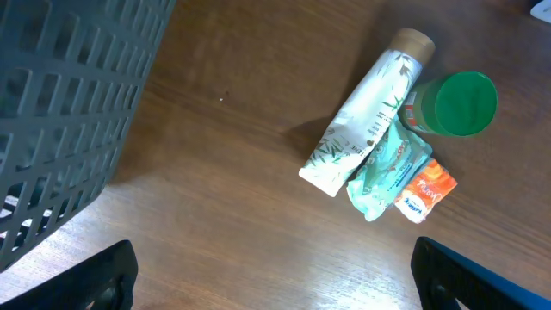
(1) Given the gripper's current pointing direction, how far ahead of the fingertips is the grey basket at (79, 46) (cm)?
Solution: roughly 11.8 cm
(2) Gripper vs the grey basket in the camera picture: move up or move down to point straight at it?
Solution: up
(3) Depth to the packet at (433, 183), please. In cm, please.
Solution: roughly 35.0 cm
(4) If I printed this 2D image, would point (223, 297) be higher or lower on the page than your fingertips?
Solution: lower
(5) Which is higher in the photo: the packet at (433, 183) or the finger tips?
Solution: the packet at (433, 183)
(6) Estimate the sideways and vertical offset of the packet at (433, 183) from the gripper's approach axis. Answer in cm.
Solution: right: 19.8 cm; down: 11.4 cm
